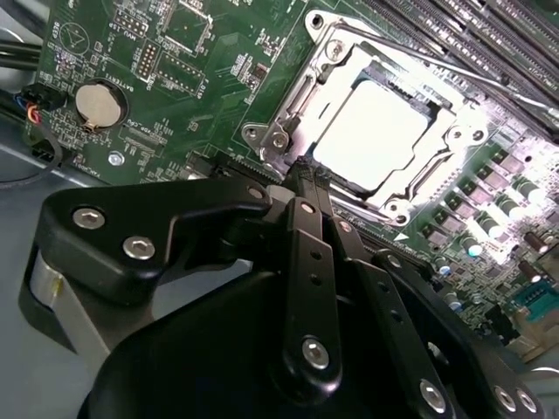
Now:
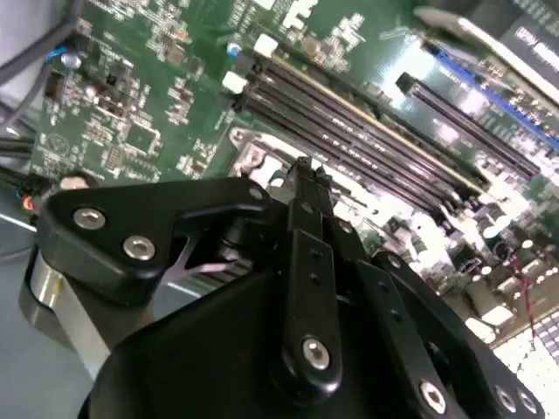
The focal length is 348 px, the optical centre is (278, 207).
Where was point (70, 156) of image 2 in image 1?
[90, 57]
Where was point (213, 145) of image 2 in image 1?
[281, 37]
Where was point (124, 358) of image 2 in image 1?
on the gripper
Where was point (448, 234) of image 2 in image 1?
out of view
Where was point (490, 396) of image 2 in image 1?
on the gripper
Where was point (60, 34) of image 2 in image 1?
out of view
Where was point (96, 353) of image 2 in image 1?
on the gripper
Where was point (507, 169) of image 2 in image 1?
out of view
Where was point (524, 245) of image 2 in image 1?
out of view
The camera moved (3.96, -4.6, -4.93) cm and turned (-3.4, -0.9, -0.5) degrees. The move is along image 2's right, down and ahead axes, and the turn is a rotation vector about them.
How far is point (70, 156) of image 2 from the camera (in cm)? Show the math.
In image 1: (90, 57)
Lens distortion: small
With the camera's turn undone = (90, 57) rotated by (3.4, 0.9, 0.5) degrees = (93, 32)
Parallax in y = 32 - 156 = -124 px
Pixels from centre = 32 - 207 = -175 px
Depth = (focal length · move down - pixels from centre · move ahead) / parallax = (348 · (-4.6) - (-175) · (-4.93)) / (-124) = (-1600.8 - 862.75) / (-124) = -2463.55 / (-124) = 19.9 cm
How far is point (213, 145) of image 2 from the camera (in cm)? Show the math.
In image 1: (281, 37)
Lens distortion: small
With the camera's turn undone = (281, 37) rotated by (3.4, 0.9, 0.5) degrees = (288, 11)
Parallax in y = 11 - 145 = -134 px
Pixels from centre = 11 - 207 = -196 px
Depth = (focal length · move down - pixels from centre · move ahead) / parallax = (348 · (-4.6) - (-196) · (-4.93)) / (-134) = (-1600.8 - 966.28) / (-134) = -2567.08 / (-134) = 19.2 cm
